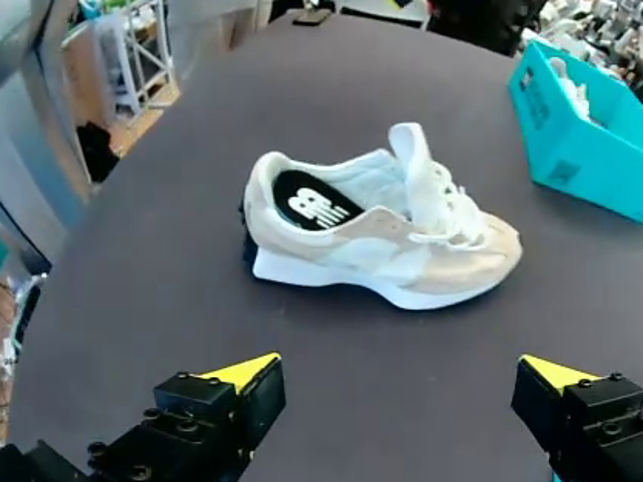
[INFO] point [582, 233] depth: 14.7 inches.
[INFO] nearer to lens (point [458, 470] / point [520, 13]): Point [458, 470].
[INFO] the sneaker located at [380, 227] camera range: 9.8 inches.
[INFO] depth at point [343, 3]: 47.2 inches.
